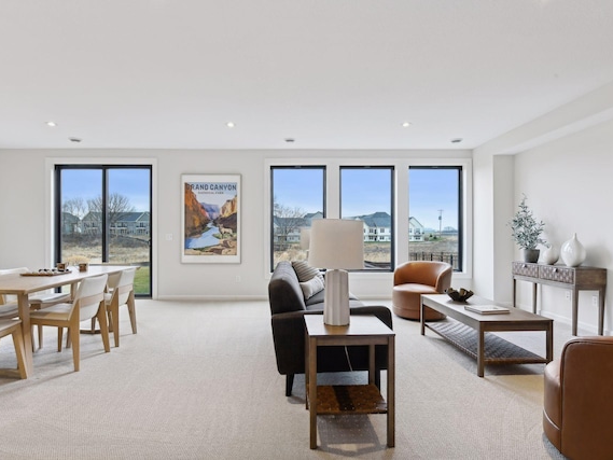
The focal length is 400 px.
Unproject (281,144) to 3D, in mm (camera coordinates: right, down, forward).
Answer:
(-396, -1360, 6318)

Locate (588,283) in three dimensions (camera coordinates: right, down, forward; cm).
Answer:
(301, 57, 420)

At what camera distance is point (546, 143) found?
209 inches

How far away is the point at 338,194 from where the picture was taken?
6.69 m

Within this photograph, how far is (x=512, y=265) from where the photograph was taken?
556cm

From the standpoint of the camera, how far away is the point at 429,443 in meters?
2.16

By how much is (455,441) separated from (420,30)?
8.63ft

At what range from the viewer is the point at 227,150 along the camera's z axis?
262 inches

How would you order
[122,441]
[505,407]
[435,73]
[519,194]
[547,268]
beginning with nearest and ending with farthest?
[122,441] → [505,407] → [435,73] → [547,268] → [519,194]

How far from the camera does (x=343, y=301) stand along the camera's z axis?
2421mm

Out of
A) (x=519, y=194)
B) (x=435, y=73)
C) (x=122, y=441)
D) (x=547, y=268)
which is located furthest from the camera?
(x=519, y=194)

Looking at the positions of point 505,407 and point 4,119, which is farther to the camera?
point 4,119

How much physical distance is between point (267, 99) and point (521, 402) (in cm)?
352

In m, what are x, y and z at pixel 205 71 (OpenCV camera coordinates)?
(-0.89, -1.39, 3.48)

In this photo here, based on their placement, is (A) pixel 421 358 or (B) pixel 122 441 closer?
(B) pixel 122 441

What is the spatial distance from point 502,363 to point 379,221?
3896 mm

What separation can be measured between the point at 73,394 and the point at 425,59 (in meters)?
3.68

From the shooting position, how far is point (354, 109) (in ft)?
14.8

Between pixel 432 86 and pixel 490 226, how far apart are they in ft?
10.2

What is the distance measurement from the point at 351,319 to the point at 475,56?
2322mm

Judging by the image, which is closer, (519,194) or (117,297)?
(117,297)

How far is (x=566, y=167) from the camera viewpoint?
4.96 meters

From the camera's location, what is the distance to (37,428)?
2327mm
